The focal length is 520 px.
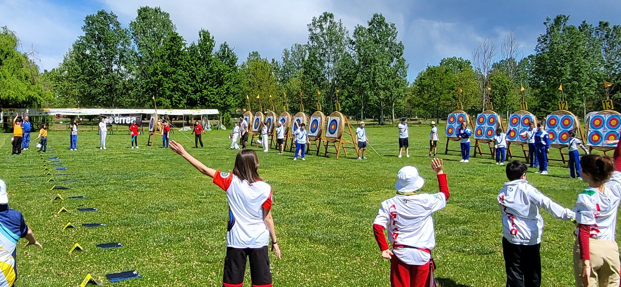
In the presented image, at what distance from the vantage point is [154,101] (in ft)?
220

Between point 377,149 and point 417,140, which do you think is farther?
point 417,140

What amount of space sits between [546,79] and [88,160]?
5789cm

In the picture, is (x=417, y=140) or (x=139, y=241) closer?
(x=139, y=241)

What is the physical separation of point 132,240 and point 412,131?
177 feet

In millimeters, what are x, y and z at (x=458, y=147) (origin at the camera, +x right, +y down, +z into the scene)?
(9127, 161, 33666)

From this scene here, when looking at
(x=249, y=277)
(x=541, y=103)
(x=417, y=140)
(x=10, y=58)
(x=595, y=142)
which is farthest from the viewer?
(x=541, y=103)

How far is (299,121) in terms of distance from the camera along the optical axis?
26.2 metres

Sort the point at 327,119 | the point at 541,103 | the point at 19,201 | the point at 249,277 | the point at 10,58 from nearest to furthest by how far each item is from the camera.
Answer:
1. the point at 249,277
2. the point at 19,201
3. the point at 327,119
4. the point at 10,58
5. the point at 541,103

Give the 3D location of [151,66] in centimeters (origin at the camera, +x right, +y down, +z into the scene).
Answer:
(-2360, -1142, 7394)

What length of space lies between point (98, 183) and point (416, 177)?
47.3ft

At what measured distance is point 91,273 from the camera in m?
7.74

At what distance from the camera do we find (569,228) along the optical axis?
11.0m

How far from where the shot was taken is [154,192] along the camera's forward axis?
15320 mm

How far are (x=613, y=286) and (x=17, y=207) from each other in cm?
1280

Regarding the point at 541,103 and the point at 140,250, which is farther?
the point at 541,103

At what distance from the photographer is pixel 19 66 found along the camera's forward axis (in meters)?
52.7

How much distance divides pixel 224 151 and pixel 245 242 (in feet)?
85.8

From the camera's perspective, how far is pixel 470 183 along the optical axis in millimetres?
17490

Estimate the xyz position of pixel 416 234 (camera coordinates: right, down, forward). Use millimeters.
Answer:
(981, 855, 5146)

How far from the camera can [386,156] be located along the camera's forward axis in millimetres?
27569

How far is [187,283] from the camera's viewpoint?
7.48 metres

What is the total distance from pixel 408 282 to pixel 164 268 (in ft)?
14.2
